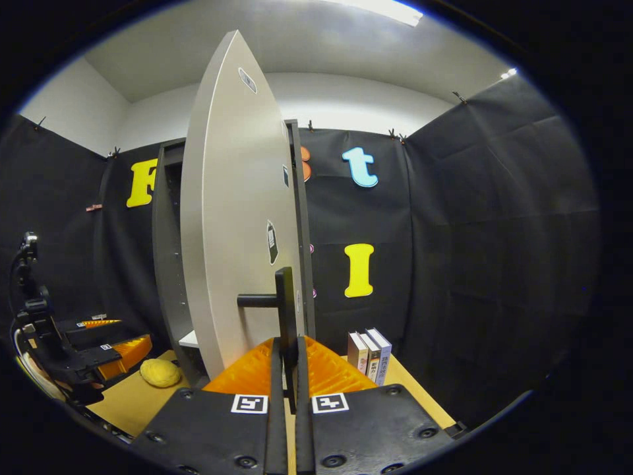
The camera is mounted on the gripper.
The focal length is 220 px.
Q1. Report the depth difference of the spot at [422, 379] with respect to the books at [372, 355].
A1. about 267 millimetres

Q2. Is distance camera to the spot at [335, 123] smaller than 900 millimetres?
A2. nope

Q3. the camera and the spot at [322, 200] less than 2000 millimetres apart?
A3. yep

